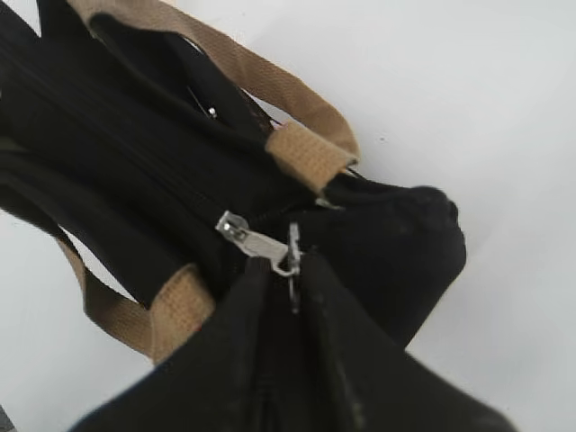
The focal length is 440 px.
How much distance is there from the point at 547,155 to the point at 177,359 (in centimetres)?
30.3

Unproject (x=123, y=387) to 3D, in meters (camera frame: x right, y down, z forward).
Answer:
(-0.124, 0.140, 0.332)

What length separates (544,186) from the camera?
296 mm

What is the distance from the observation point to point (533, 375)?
271mm

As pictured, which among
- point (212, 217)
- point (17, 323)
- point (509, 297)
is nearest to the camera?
point (212, 217)

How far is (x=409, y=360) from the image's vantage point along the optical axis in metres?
0.073

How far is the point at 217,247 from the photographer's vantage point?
14.9cm

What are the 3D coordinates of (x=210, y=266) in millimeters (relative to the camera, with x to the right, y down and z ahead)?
(-27, 23, 151)

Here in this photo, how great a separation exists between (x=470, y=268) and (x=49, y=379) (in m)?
0.325

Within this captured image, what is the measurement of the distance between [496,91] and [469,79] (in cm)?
2.1

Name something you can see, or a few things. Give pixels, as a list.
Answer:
- zipper [260, 242]

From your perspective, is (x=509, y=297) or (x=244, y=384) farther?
(x=509, y=297)

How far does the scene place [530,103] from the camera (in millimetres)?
311

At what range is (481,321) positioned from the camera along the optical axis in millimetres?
285

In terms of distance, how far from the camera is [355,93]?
0.343 m

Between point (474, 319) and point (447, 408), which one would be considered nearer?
point (447, 408)

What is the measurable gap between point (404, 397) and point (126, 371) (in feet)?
1.058

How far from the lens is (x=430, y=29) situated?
13.44 inches
